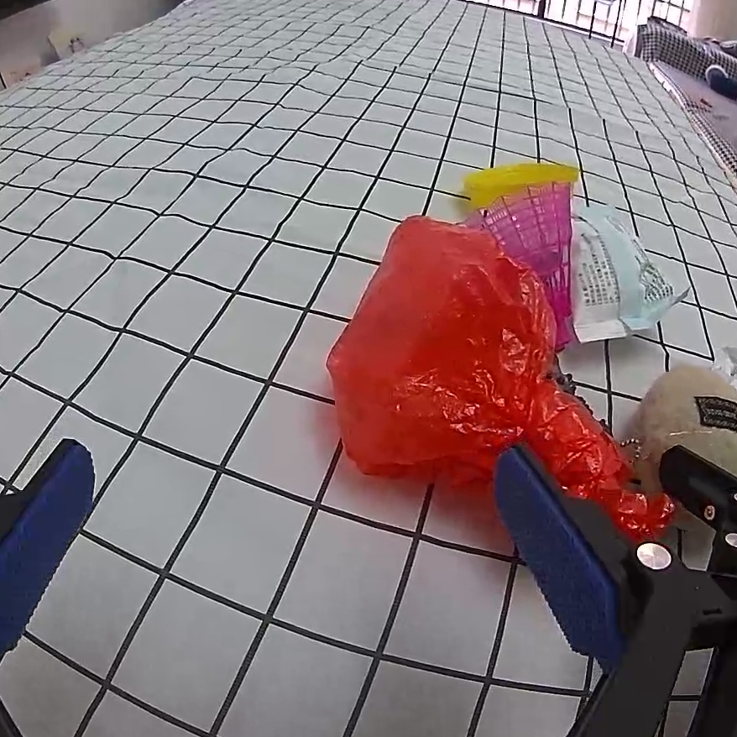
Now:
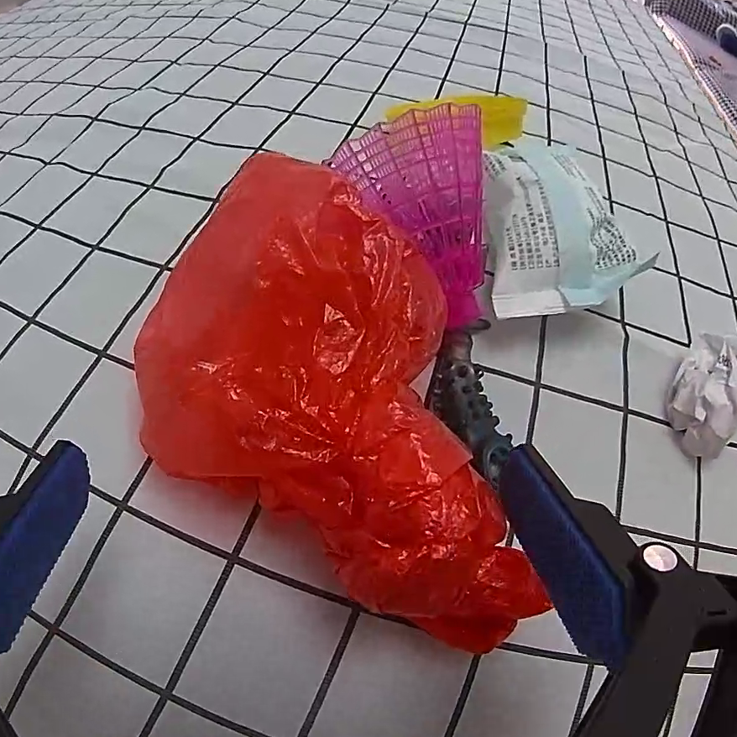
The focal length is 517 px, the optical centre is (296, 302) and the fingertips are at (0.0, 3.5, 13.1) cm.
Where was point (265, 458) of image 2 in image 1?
[469, 439]
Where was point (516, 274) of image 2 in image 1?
[590, 309]
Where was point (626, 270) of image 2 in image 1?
[665, 303]
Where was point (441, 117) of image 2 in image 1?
[548, 192]
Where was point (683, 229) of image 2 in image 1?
[699, 268]
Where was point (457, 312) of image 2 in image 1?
[559, 337]
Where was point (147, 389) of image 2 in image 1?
[346, 401]
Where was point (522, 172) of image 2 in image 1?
[585, 230]
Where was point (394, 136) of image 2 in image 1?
[513, 206]
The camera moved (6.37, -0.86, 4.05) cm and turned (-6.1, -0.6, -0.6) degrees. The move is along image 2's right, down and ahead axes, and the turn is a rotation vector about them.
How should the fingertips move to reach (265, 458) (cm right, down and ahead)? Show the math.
Same point in image 1: (469, 439)
Lens distortion: too large to triangulate
Estimated depth ≈ 11.5 cm
Right of the camera = (x − centre x) × depth / focal length = (265 − 296) × 11.5 / 517 = -0.7 cm
Down from the camera = (y − centre y) × depth / focal length = (458 − 302) × 11.5 / 517 = 3.5 cm
Offset = (right, down, depth) − fingertips = (-0.7, 3.5, 11.5) − (0.0, 3.5, 13.1) = (-0.7, 0.0, -1.6) cm
Between the fingers? yes
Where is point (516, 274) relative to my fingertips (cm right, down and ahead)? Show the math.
Same point in image 1: (590, 309)
Lens distortion: too large to triangulate
Estimated depth ≈ 18.1 cm
Right of the camera ≈ 8.3 cm
Down from the camera ≈ -1.0 cm
Offset = (right, down, depth) − fingertips = (8.3, -1.0, 18.1) − (0.0, 3.5, 13.1) = (8.3, -4.5, 5.0) cm
Between the fingers? no
